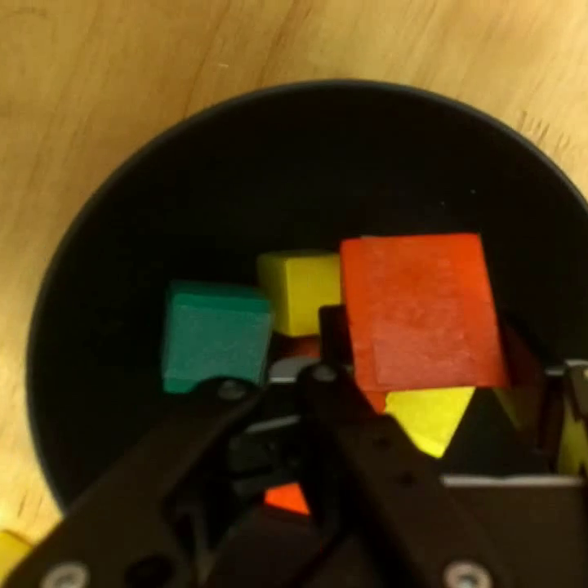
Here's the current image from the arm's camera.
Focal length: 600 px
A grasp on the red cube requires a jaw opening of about 3.9 cm.
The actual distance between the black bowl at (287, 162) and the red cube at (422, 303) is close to 7.2 cm.
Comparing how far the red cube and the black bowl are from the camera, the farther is the black bowl.
